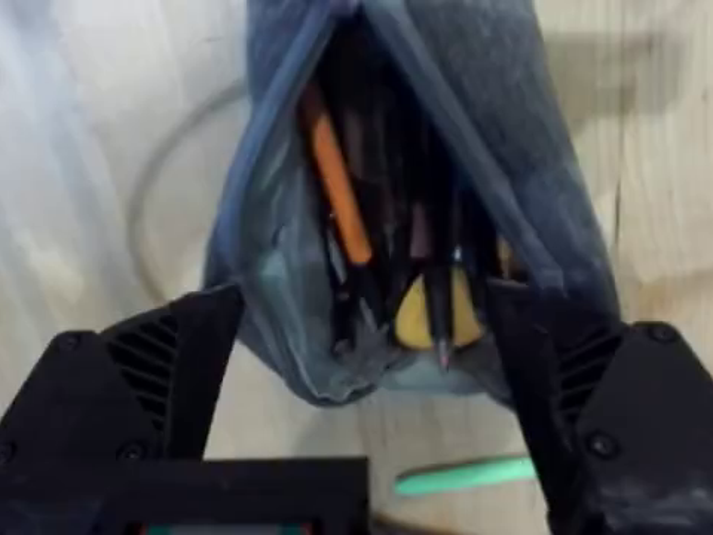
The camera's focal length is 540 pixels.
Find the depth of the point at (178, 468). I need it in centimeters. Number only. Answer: 9.6
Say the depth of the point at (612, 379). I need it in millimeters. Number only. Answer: 120
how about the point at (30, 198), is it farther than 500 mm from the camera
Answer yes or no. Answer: No.
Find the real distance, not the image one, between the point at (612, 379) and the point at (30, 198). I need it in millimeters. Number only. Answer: 260
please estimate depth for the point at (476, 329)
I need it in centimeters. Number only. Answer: 23.7
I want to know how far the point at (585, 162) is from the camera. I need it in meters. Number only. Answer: 0.234
